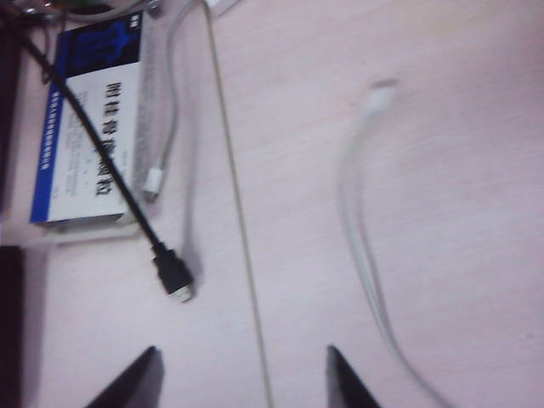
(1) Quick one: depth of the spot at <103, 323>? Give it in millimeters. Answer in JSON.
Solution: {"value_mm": 306}
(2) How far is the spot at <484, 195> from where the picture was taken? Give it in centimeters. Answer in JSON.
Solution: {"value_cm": 24.7}
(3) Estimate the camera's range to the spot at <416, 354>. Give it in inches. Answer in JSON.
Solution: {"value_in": 9.4}
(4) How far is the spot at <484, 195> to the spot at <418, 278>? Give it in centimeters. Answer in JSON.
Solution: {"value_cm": 6.8}
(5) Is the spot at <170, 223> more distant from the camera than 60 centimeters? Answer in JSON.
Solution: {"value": false}
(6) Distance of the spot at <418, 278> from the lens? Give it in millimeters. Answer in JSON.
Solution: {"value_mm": 247}
